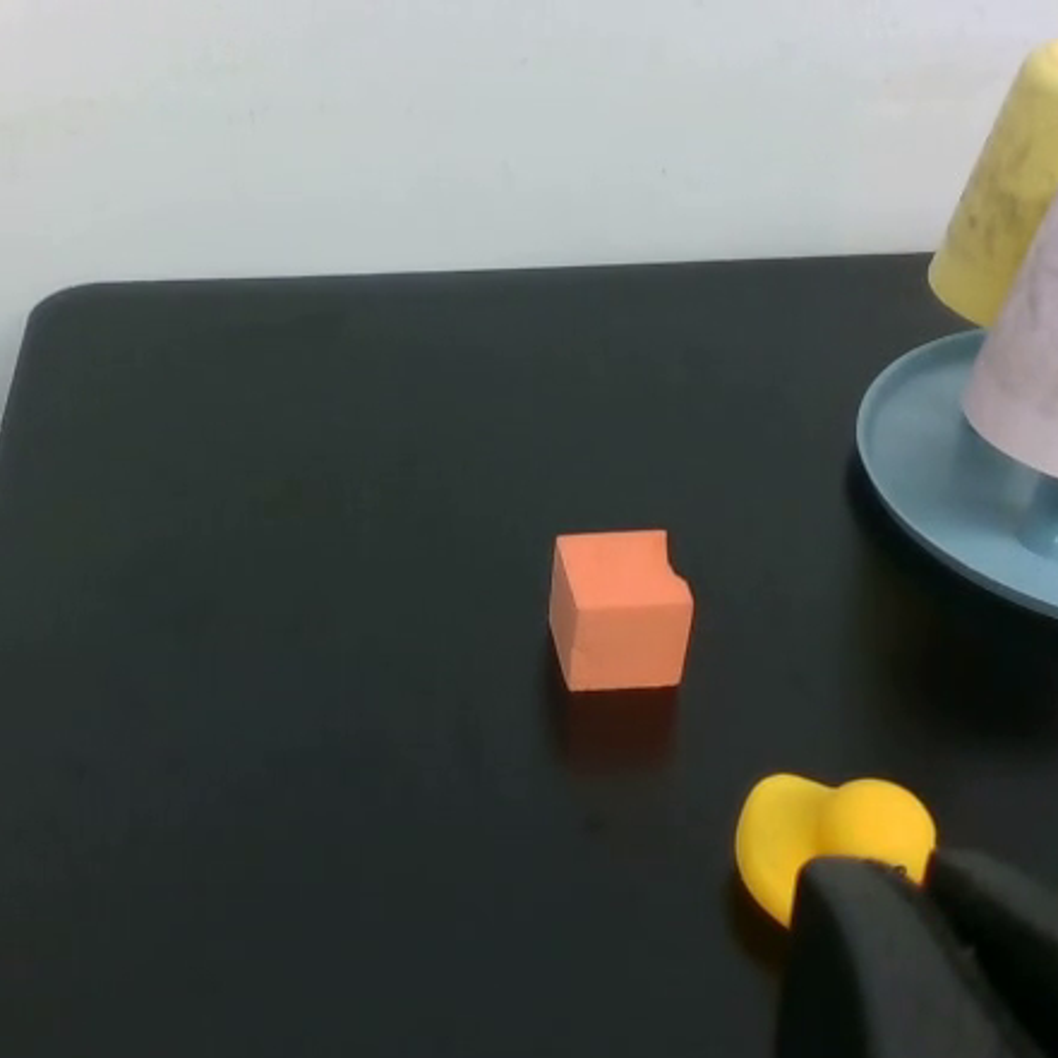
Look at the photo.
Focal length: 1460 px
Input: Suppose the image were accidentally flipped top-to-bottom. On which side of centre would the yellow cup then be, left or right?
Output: Right
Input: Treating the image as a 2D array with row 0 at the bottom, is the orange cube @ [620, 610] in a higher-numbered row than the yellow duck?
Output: Yes
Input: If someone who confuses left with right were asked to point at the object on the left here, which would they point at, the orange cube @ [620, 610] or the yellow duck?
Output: The yellow duck
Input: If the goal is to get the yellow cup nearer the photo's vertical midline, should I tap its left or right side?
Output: Right
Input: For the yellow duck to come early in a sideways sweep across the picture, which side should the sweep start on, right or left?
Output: Right
